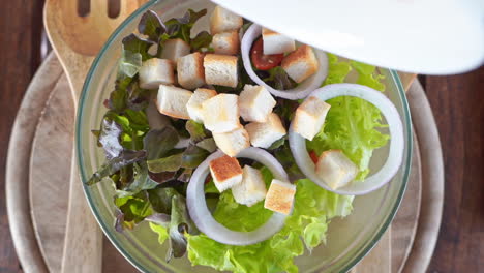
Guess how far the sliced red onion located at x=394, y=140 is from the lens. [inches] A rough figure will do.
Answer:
22
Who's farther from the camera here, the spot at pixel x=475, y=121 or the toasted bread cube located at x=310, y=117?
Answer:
spot at pixel x=475, y=121
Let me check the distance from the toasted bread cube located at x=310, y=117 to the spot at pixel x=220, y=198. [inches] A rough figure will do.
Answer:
3
